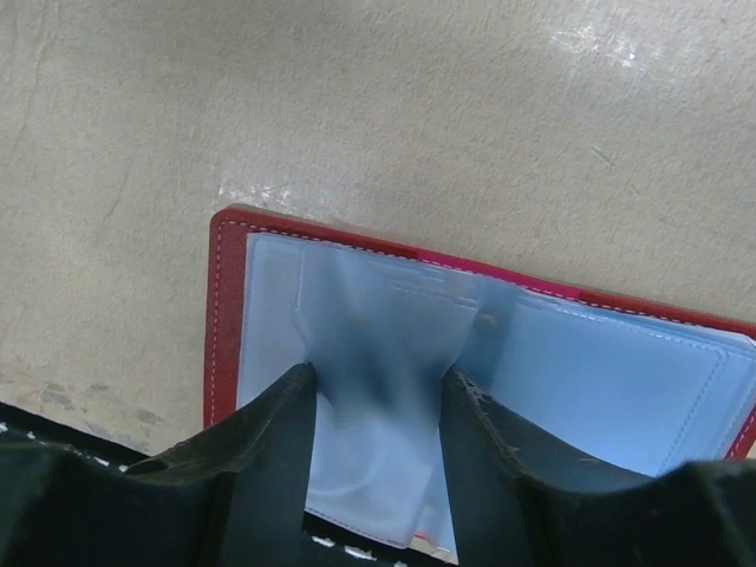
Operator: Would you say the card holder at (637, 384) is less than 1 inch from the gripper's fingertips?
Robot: No.
